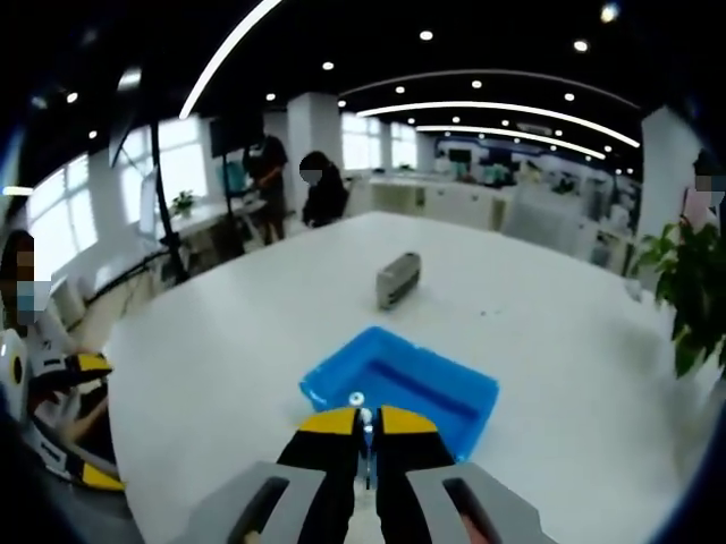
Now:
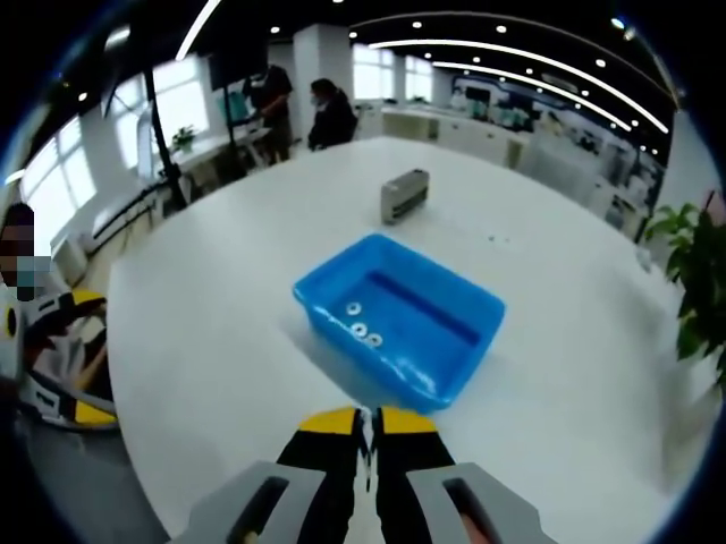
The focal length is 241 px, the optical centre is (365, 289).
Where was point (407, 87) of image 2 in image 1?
[394, 155]
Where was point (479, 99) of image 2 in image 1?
[461, 160]
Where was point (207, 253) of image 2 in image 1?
[209, 334]
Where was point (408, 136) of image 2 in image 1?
[397, 208]
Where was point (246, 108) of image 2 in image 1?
[243, 180]
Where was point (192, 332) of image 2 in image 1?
[199, 413]
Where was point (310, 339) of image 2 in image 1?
hidden
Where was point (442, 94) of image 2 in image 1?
[427, 159]
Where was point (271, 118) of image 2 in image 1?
[267, 190]
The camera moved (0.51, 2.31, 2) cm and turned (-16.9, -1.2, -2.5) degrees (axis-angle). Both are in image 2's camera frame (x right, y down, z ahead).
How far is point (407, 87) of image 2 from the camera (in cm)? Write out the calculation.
Match in image 1: (394, 155)
Lens distortion: too large to triangulate
Depth ~ 391.4 cm
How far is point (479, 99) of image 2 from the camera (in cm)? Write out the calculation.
Match in image 1: (461, 160)
Lens distortion: too large to triangulate
Depth ~ 316.8 cm
